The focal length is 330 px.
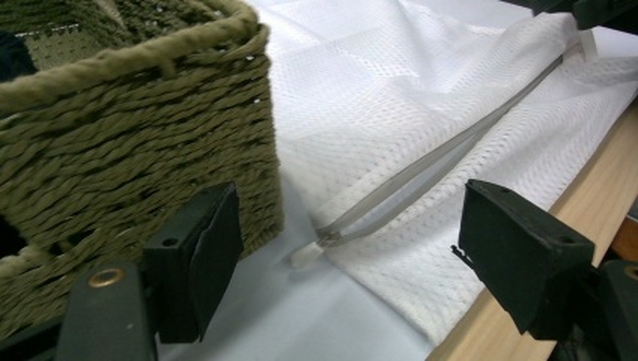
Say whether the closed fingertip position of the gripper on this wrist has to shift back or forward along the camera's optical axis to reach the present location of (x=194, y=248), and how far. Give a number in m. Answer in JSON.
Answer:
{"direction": "back", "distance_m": 0.043}

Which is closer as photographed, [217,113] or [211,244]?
[211,244]

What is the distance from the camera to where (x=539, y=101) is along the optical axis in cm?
30.3

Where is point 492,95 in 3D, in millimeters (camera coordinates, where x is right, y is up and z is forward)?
(158, 78, 295)

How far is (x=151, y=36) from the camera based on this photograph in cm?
18.0

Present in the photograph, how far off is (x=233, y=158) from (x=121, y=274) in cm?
7.4

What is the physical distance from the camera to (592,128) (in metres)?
0.282

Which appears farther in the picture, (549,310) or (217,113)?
(217,113)

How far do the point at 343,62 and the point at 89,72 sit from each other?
297mm

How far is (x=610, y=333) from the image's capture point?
2.27 inches

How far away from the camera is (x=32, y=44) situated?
33.7 cm

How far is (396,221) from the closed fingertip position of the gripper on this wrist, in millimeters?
97

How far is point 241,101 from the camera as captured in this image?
116 mm

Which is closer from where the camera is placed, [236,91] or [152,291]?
[152,291]

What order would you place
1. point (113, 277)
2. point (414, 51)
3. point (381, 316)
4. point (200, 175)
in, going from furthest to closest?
point (414, 51)
point (381, 316)
point (200, 175)
point (113, 277)

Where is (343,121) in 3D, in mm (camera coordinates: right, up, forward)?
(21, 50, 275)

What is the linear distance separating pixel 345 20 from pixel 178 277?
17.05 inches

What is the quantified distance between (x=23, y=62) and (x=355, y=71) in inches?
10.17

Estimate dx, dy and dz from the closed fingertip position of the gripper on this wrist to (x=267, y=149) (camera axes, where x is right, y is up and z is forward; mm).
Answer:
(-32, 21, 26)

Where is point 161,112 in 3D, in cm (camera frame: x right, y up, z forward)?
(-4.7, 2.1, 9.7)

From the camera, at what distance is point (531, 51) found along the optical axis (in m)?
0.344

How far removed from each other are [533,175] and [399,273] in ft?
0.465

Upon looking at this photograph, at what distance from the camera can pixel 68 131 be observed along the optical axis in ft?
0.272

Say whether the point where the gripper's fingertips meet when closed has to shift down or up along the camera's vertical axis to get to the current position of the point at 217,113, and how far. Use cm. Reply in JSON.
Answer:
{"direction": "up", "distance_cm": 3.1}

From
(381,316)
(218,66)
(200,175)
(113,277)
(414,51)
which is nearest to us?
(113,277)

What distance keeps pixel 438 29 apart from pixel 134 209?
0.419m

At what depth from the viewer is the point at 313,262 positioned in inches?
7.15
